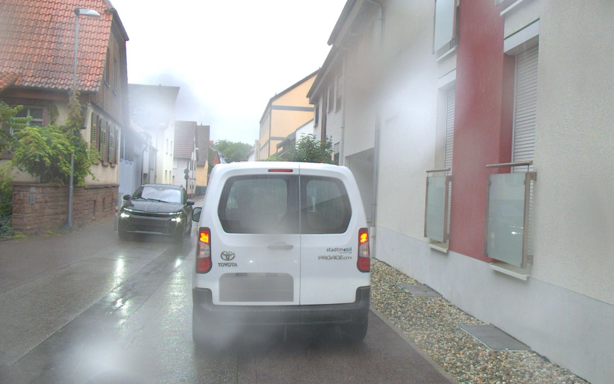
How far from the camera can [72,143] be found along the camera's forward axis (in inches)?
686

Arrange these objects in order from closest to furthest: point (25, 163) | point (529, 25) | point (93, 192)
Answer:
point (529, 25)
point (25, 163)
point (93, 192)

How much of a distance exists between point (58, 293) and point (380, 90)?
8.40m

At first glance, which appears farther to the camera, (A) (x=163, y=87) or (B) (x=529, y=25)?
(A) (x=163, y=87)

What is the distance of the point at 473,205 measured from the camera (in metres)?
7.74

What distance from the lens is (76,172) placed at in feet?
59.0

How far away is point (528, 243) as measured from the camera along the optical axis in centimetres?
645

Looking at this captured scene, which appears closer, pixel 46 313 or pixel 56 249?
pixel 46 313

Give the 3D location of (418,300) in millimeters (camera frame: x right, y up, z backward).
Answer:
(1594, -1475, -8330)

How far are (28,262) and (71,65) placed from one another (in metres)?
10.1

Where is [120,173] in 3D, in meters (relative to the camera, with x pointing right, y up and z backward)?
(-9.70, 0.92, -30.51)

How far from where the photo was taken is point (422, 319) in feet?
24.9

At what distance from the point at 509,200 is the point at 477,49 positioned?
2161 millimetres

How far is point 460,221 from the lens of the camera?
8235mm

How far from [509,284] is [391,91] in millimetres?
7403

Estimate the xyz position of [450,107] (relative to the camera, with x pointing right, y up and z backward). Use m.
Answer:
(2.32, 1.30, -9.37)

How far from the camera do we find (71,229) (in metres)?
17.5

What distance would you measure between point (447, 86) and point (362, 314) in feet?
16.2

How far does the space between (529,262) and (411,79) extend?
6.17 metres

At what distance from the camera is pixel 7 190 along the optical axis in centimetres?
1634

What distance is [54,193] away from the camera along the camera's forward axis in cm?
1676

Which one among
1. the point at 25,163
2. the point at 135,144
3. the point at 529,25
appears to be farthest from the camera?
the point at 135,144

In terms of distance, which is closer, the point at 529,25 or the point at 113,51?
the point at 529,25
